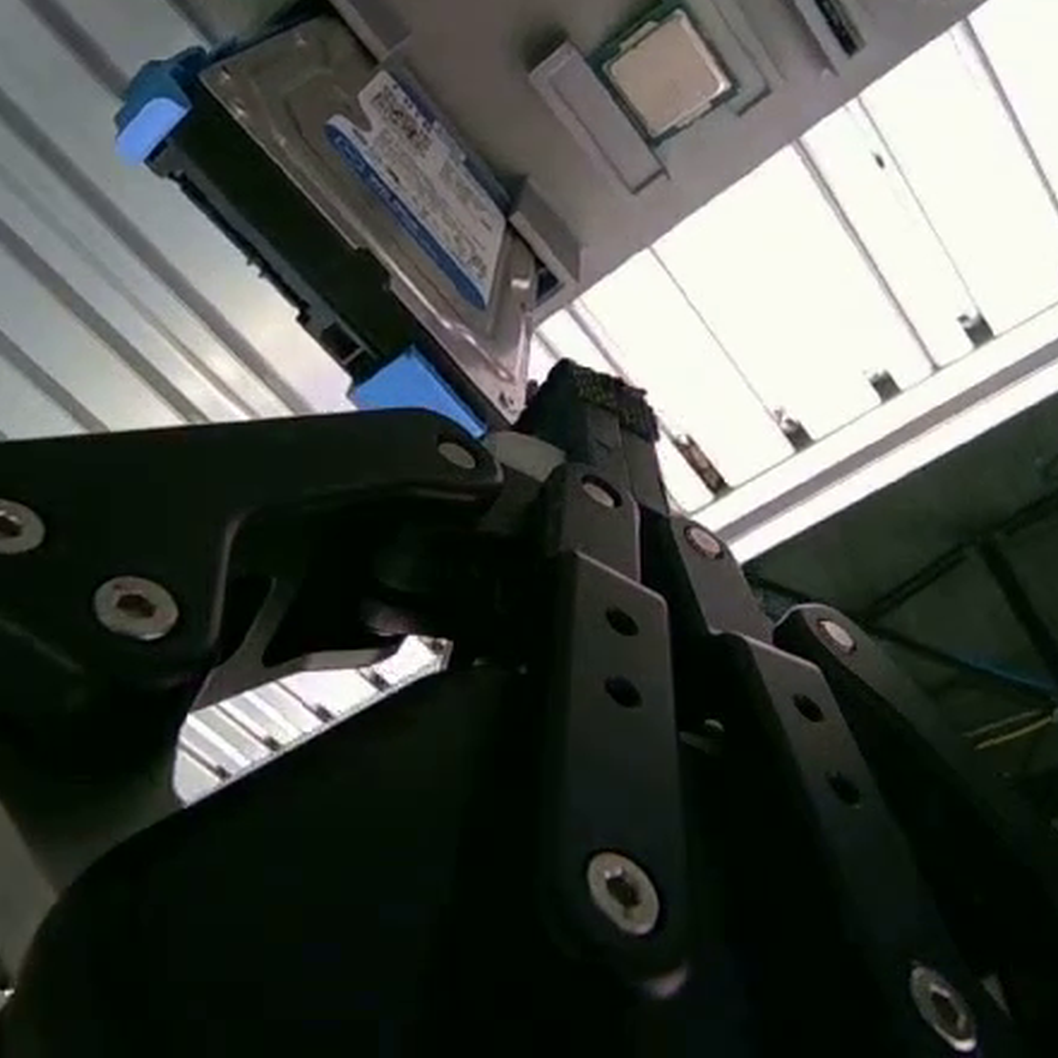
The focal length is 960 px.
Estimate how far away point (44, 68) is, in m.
0.335
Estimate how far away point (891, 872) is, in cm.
7.5
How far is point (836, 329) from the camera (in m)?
0.375
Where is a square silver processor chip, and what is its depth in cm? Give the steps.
Location: (668, 75)
Edge pixels: (635, 30), (696, 117)
Apparent size = sqrt((696 - 635)^2 + (117 - 30)^2) = 106 px
Real size: about 3.4 cm
Distance = focal length * real size / apparent size = 960 * 3.4 / 106 = 30.8 cm
